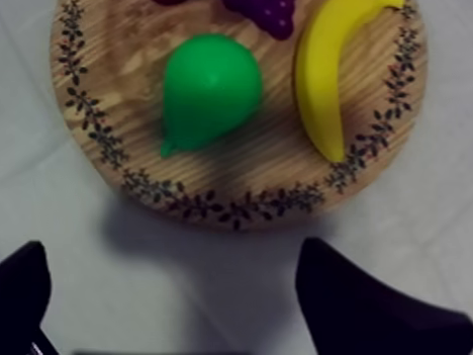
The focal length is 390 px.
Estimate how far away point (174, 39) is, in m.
0.29
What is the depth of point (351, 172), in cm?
26.2
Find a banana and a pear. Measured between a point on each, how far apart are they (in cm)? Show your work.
Banana: pixel (334, 67), depth ≈ 24.4 cm
Pear: pixel (209, 87), depth ≈ 23.4 cm
Gap across the image ≈ 8.6 cm
Depth gap = 24.4 - 23.4 = 1.0 cm
Total distance = √(gap across the image² + depth gap²) = √(8.6² + 1.0²) = 8.7 cm
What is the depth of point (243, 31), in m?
0.29
